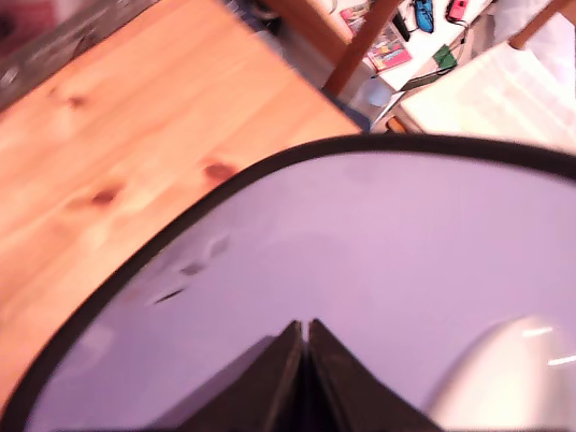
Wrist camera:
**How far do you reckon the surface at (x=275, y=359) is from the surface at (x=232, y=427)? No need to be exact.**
3 centimeters.

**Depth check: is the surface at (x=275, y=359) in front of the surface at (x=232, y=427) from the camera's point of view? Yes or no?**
No.

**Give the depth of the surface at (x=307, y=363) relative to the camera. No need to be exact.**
12 centimeters.

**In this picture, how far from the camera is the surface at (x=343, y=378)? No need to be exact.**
10 centimeters.

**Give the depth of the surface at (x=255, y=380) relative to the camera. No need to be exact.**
10 centimeters.

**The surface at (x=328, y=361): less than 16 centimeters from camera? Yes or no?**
Yes.

